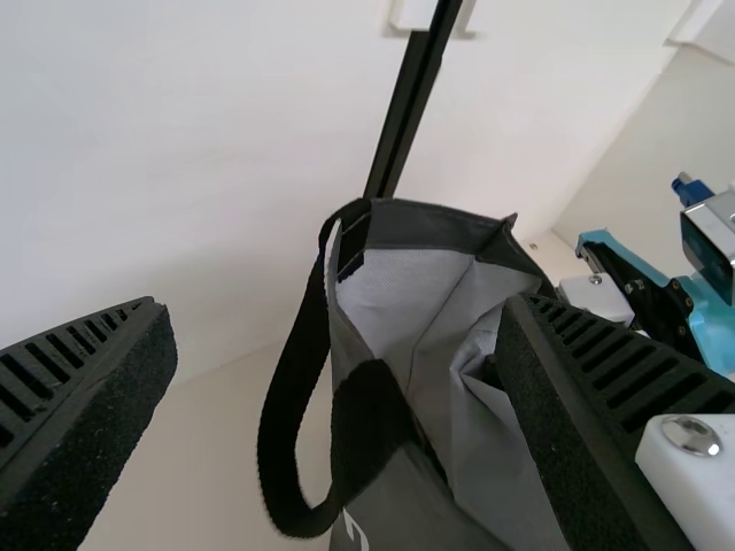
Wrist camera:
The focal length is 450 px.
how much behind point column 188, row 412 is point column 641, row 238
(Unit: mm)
281
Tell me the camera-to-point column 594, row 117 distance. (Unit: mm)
608
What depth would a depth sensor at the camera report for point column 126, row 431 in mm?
90
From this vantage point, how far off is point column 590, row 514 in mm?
69
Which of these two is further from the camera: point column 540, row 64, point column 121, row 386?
point column 540, row 64
